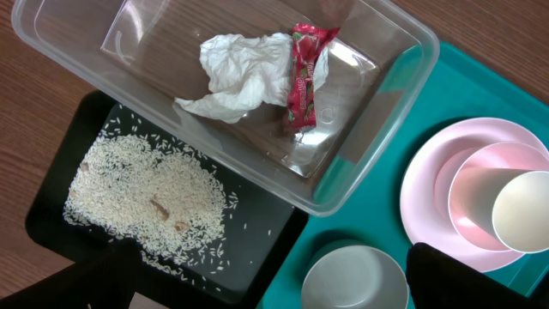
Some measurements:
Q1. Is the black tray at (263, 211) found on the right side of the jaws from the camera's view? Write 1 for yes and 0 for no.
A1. 0

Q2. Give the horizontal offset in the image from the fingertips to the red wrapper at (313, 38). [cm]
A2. Right 4 cm.

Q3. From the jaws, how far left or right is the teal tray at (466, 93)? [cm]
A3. Right 23 cm.

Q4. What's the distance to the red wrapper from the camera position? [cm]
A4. 30 cm.

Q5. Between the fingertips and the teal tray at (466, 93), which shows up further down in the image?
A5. The fingertips.

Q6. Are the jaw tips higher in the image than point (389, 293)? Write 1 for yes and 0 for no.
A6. 1.

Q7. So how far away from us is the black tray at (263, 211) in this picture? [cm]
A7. 34 cm.

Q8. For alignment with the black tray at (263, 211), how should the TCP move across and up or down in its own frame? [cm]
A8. Left 1 cm, down 14 cm.

